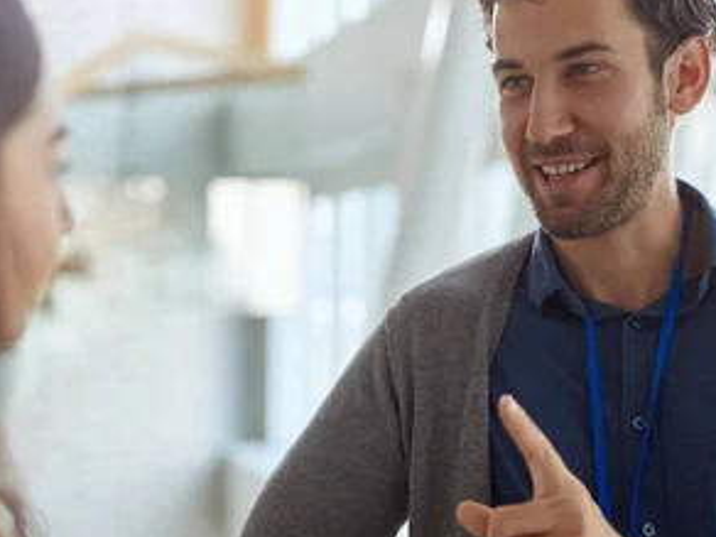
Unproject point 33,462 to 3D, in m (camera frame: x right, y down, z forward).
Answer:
(-1.54, 0.92, 6.76)

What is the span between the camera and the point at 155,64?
748cm

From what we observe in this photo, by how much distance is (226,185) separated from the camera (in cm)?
774

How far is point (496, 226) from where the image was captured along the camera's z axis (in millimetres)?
5145

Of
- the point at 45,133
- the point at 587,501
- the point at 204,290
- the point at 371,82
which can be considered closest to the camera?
the point at 45,133

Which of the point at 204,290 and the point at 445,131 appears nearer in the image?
the point at 445,131

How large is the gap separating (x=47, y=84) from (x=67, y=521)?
6.28 meters

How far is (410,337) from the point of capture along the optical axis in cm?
182

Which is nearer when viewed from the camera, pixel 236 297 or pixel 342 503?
pixel 342 503

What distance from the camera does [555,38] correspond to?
1859mm

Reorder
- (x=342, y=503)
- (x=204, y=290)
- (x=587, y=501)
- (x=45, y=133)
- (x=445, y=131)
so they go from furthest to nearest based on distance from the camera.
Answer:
(x=204, y=290) → (x=445, y=131) → (x=342, y=503) → (x=587, y=501) → (x=45, y=133)

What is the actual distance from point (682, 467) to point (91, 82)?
5974mm

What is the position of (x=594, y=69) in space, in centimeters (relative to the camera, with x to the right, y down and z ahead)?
(30, -25, 187)

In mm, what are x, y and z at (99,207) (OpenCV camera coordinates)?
(-1312, -310, 7314)

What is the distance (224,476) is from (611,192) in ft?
19.4

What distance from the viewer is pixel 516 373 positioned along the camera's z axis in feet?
5.80

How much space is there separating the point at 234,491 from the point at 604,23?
5891mm

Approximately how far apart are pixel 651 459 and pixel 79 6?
19.1 ft

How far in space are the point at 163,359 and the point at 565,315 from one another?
5.77m

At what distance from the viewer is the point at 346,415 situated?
5.95 feet

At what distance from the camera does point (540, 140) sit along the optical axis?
1.85 meters

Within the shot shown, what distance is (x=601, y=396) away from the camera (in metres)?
1.73

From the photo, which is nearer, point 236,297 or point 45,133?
point 45,133
